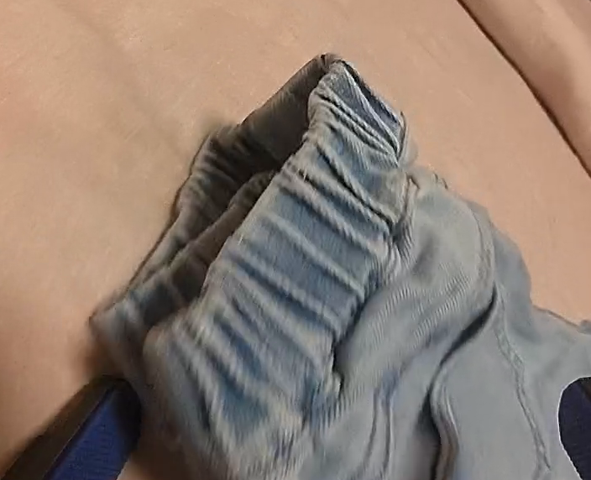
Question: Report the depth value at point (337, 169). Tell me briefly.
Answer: Point (337, 169) is at a depth of 10.0 centimetres.

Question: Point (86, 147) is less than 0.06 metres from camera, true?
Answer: No

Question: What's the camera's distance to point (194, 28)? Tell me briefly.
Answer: From the viewpoint of this photo, point (194, 28) is 17.2 centimetres away.

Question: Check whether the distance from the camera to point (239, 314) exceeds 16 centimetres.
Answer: No

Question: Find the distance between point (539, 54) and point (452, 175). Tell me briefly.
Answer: The straight-line distance between point (539, 54) and point (452, 175) is 30.1 centimetres.

